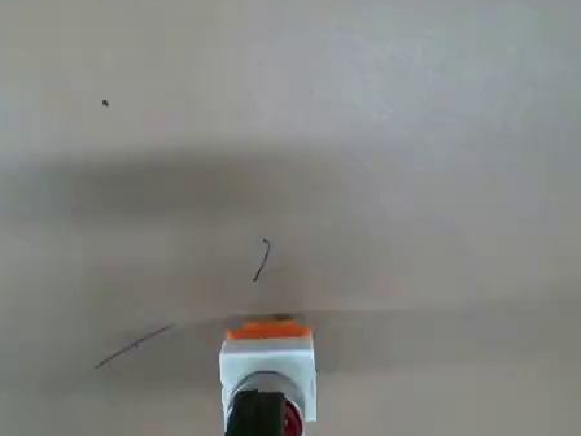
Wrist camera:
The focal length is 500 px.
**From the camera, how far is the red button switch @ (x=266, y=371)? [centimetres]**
Roughly 19.1 centimetres from the viewpoint.

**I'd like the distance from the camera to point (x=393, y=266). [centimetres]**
About 23.2 centimetres.

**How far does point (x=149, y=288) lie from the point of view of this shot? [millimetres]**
About 234 millimetres from the camera.

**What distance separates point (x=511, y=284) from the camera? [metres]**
About 0.234 metres.

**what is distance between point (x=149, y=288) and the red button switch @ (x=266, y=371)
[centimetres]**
Approximately 7.6 centimetres.

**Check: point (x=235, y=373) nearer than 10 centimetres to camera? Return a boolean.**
False

